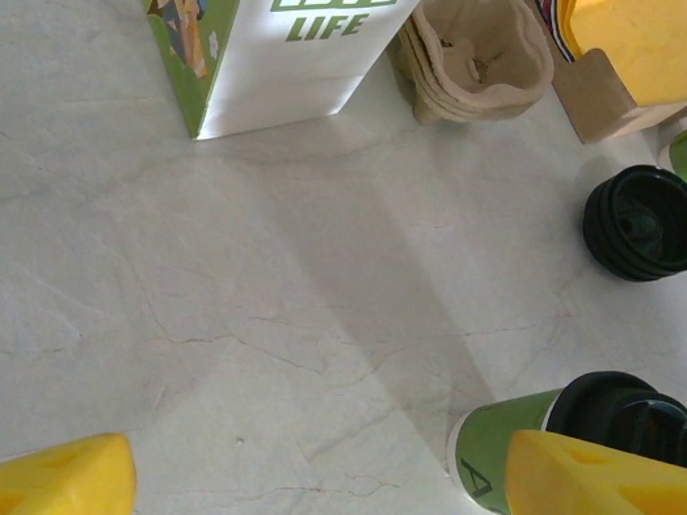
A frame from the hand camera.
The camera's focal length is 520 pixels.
Could you work out the distance between point (616, 131) and point (159, 426), in inches? A rough figure will do. Tell me briefly. The vector from point (616, 131) to point (159, 426) has a length of 17 inches.
which is deeper point (645, 244) or point (376, 472)
Tell me briefly. Of point (645, 244) and point (376, 472), the one with the larger depth is point (645, 244).
need distance point (599, 92) to point (376, 472)
Use inches. A rough figure will do. Tell me briefly. The segment joining point (599, 92) and point (376, 472) has a length of 14 inches.
Identify whichever of point (154, 439) and point (599, 92) lies farther from the camera. Tell me briefly. Measured from the camera, the farther of point (154, 439) and point (599, 92) is point (599, 92).
How far is point (616, 131) from where the picture was taken, in inches? A rough figure will do. Tell me briefly. The camera sees point (616, 131) at a depth of 18 inches.
How much farther into the scene does point (426, 338) lie than point (159, 426), in inches? A rough figure will do. Tell me briefly. The front-to-back separation from point (159, 426) back to point (426, 338) is 3 inches.
